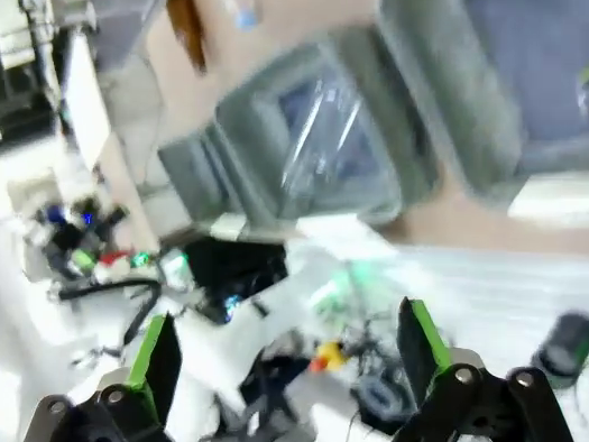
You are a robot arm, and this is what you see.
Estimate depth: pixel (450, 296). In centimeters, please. Maybe 69.3 cm.
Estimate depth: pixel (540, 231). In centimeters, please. Maybe 38.0 cm.
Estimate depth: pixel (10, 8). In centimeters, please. Maybe 361.9 cm.
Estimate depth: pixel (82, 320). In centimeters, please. Maybe 68.8 cm.
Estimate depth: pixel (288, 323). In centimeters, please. Maybe 93.6 cm.
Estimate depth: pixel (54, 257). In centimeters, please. Maybe 56.2 cm.
